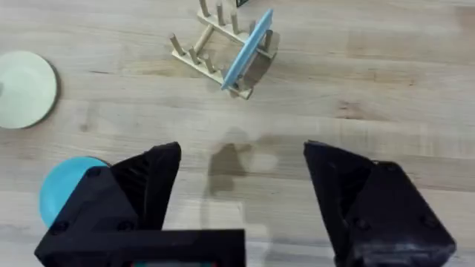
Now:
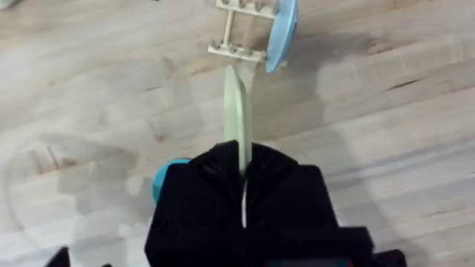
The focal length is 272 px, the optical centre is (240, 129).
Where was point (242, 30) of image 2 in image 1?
[215, 47]
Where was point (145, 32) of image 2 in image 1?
[119, 16]
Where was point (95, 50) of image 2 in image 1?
[60, 15]
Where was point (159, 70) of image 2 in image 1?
[115, 56]
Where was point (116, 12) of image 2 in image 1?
out of view
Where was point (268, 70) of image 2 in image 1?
[220, 86]
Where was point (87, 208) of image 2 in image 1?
out of view
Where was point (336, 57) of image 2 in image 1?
[302, 107]
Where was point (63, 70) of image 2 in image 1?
[17, 22]
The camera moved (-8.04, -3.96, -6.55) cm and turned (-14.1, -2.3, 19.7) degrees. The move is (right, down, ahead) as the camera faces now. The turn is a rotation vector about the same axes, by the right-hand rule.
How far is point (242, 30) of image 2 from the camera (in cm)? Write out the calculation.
Same point in image 1: (215, 47)
Lens distortion: small
With the camera's turn undone = (215, 47) rotated by (14.1, 2.3, -19.7) degrees = (183, -18)
Parallax in x = 183 − 242 = -59 px
Pixels from centre = 183 − 240 = -57 px
Depth = (focal length × move right − pixels from centre × move ahead) / parallax = (272 × (-8.04) − (-57) × (-6.55)) / (-59) = (-2186.88 − 373.35) / (-59) = -2560.23 / (-59) = 43.4 cm
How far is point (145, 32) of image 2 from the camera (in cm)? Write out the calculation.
Same point in image 1: (119, 16)
Lens distortion: small
With the camera's turn undone = (119, 16) rotated by (14.1, 2.3, -19.7) degrees = (72, -14)
Parallax in x = 72 − 145 = -73 px
Pixels from centre = 72 − 240 = -168 px
Depth = (focal length × move right − pixels from centre × move ahead) / parallax = (272 × (-8.04) − (-168) × (-6.55)) / (-73) = (-2186.88 − 1100.4) / (-73) = -3287.28 / (-73) = 45.0 cm
